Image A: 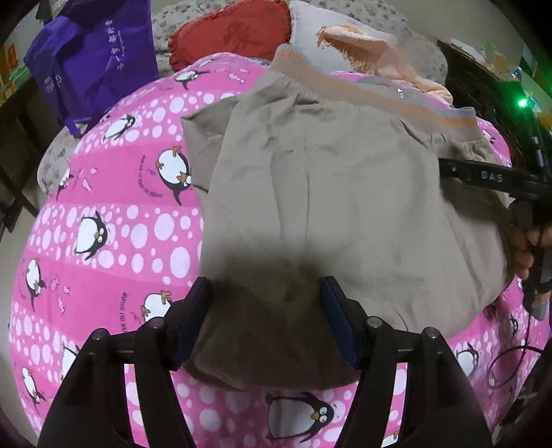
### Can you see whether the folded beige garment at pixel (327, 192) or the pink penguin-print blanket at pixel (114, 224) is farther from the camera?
the pink penguin-print blanket

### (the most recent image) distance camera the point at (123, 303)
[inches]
about 5.3 in

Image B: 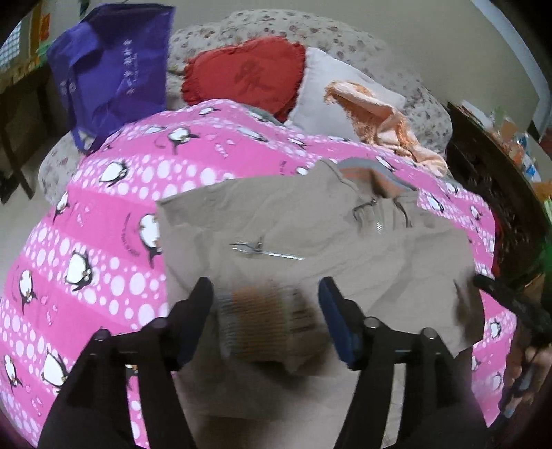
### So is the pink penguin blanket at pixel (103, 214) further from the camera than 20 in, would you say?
no

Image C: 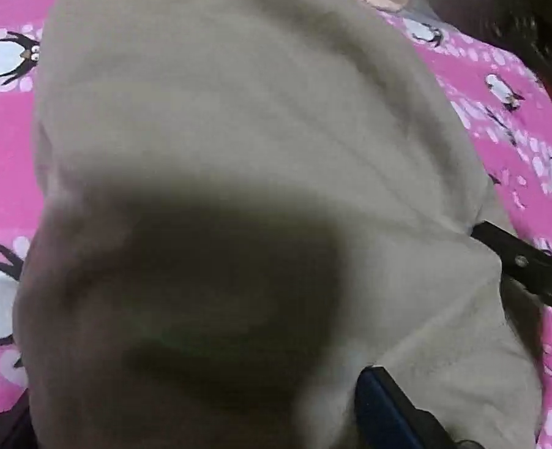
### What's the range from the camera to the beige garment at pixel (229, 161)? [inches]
about 4.0 in

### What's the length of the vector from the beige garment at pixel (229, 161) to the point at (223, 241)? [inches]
about 0.9 in

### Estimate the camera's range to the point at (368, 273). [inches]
about 4.3 in

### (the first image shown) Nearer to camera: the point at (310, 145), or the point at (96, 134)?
the point at (310, 145)

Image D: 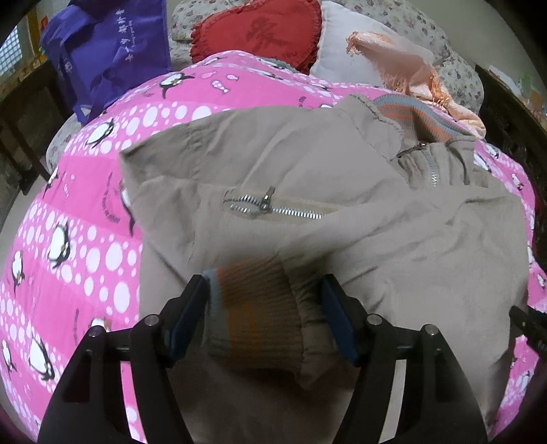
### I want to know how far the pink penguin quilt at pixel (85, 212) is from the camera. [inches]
about 6.0 in

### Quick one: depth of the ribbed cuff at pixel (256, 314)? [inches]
about 4.0 in

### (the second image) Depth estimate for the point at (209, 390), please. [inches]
about 5.0 in

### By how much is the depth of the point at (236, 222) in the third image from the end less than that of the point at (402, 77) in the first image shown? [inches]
8.5 in

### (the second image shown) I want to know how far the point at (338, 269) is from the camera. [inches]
about 7.4 in

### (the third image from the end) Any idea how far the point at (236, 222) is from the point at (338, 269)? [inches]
about 4.2 in

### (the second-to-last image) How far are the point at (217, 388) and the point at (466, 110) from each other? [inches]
about 10.7 in

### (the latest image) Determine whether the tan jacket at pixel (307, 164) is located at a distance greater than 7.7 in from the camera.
no

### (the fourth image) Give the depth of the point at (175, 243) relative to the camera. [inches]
about 4.6 in

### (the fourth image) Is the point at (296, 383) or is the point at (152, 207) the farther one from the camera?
the point at (152, 207)

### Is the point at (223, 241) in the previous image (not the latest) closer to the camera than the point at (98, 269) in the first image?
yes

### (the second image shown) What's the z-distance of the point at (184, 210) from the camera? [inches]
about 7.4 in

